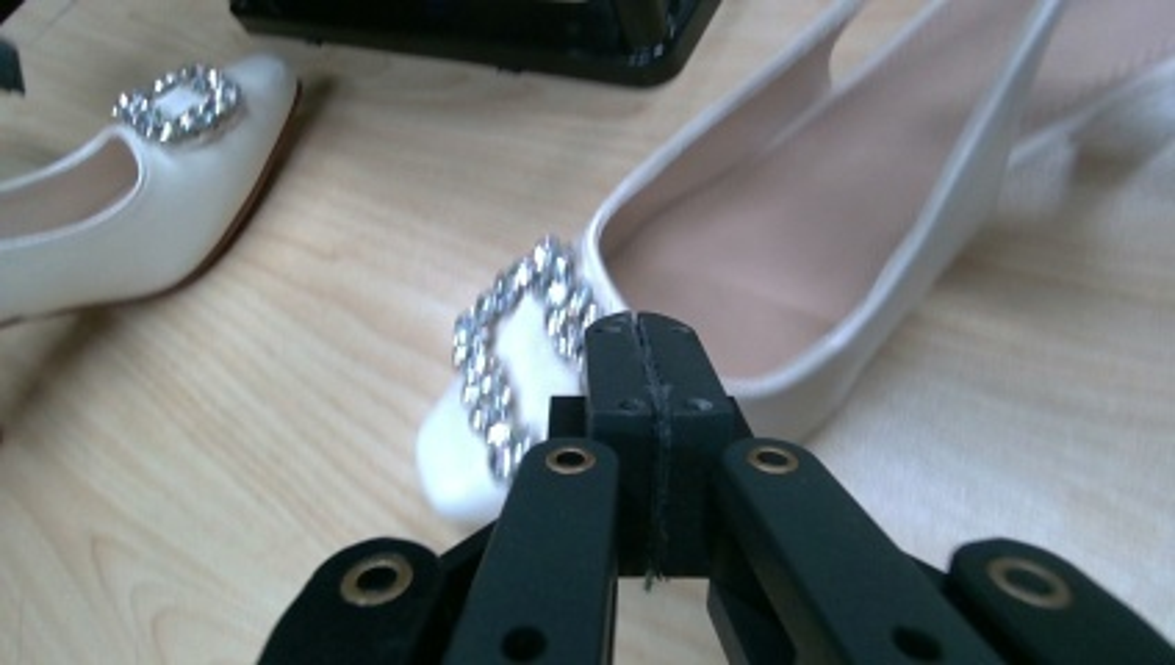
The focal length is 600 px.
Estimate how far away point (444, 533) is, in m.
0.17
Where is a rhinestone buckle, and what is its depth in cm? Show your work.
Position in the image: (178, 109)
Opposite edges: (132, 127), (231, 83)
Apparent span = sqrt((231 - 132)**2 + (127 - 83)**2) = 108 px
True span ~ 4.0 cm
Depth = focal length * true span / apparent span = 600 * 4.0 / 108 = 22.2 cm
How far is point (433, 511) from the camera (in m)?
0.17
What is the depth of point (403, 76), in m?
0.27
